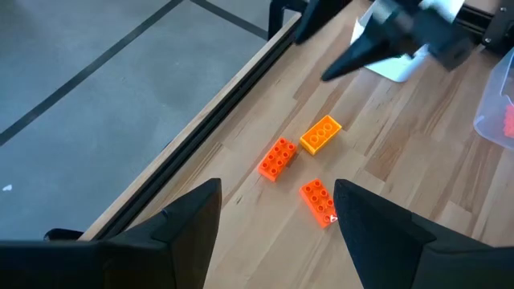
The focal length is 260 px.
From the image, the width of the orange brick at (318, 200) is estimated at 1.3 inches.
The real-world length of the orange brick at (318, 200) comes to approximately 2.4 inches.
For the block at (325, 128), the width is 1.3 inches.
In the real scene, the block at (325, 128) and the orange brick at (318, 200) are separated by 4.6 inches, point to point.
